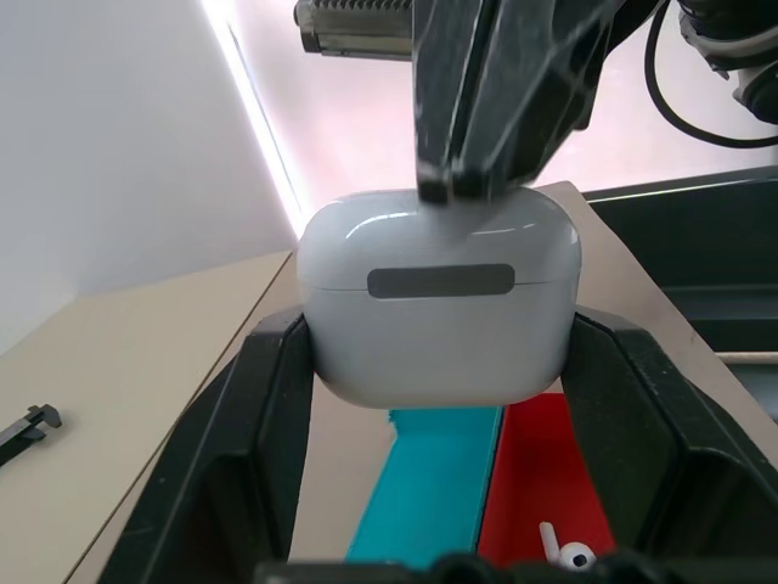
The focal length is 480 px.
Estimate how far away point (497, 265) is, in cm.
8.2
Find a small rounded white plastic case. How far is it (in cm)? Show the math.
Pixel: (438, 299)
Edges: (302, 300), (577, 297)
Size in pixels = √((577 - 302)² + (300 - 297)²) = 275 px
Real size ≈ 5.0 cm
Distance = focal length × real size / size in pixels = 480 × 5.0 / 275 = 8.7 cm
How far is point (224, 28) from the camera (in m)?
0.87
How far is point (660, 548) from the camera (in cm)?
6.7
